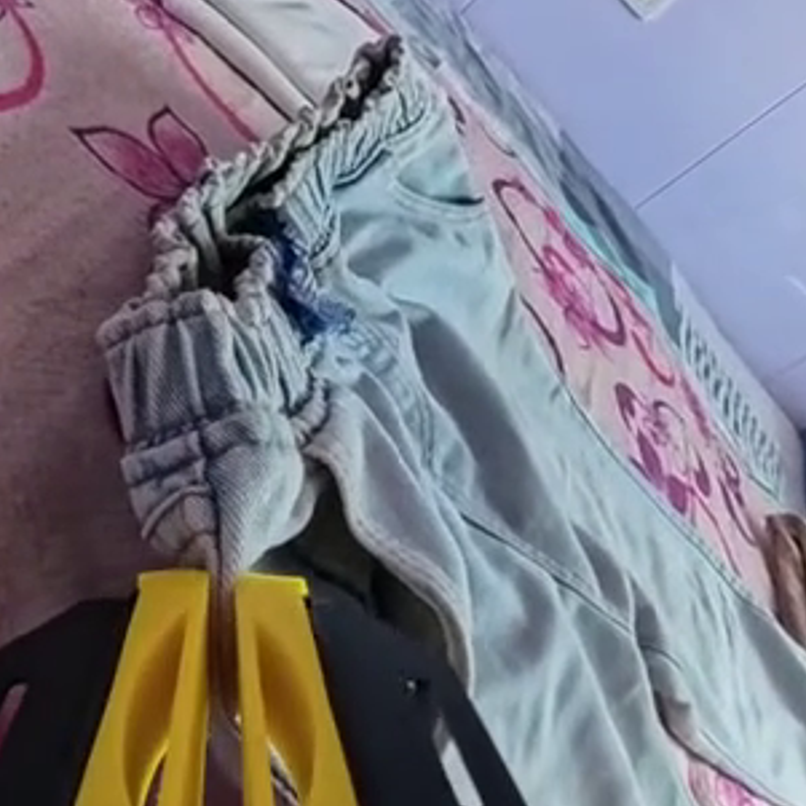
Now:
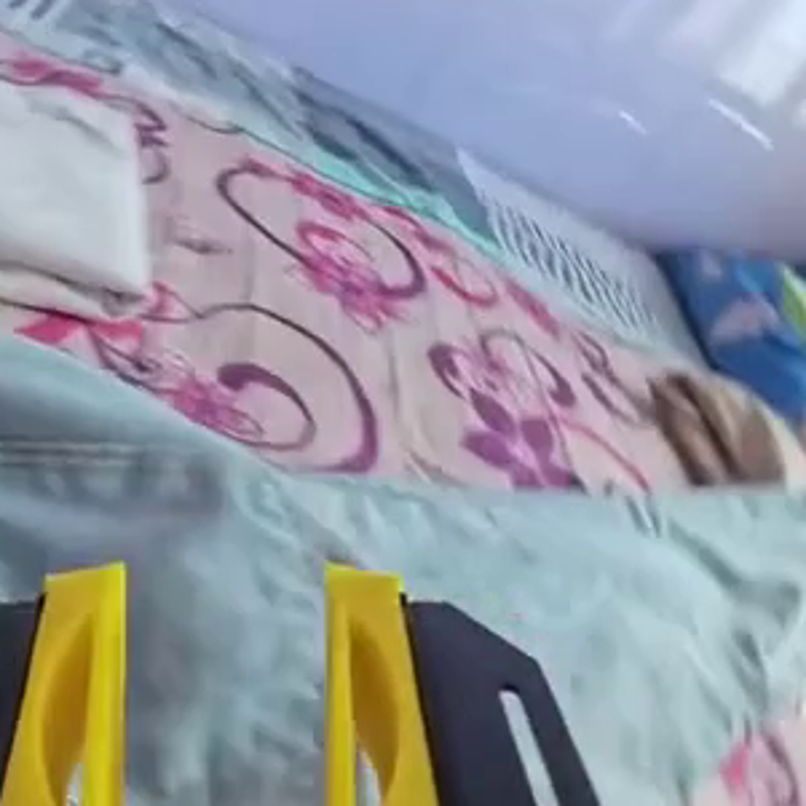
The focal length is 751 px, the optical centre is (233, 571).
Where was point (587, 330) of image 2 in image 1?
[730, 453]
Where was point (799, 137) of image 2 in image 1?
out of view
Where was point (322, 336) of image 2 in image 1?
[548, 327]
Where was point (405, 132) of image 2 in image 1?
[635, 228]
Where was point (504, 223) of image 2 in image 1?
[690, 339]
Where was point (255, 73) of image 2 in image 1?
[531, 120]
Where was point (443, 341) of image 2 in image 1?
[628, 385]
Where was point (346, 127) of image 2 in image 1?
[592, 199]
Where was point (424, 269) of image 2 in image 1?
[627, 329]
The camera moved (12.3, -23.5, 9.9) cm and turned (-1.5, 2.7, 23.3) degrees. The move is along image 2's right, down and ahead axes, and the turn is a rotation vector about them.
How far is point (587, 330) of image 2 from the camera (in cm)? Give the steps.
In image 1: (730, 453)
Lens distortion: too large to triangulate
Estimated depth: about 155.3 cm
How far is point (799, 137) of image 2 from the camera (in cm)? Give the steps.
In image 1: out of view, so can't triangulate
Estimated depth: about 195.6 cm
